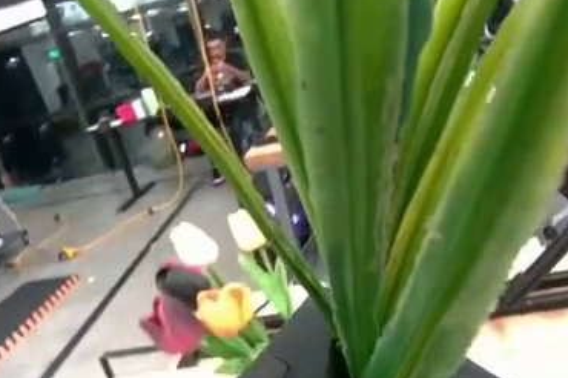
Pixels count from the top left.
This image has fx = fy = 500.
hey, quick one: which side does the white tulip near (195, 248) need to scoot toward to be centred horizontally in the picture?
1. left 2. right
2.

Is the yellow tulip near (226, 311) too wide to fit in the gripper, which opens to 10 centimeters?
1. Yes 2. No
2.

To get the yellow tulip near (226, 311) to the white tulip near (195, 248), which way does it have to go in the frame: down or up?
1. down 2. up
2.

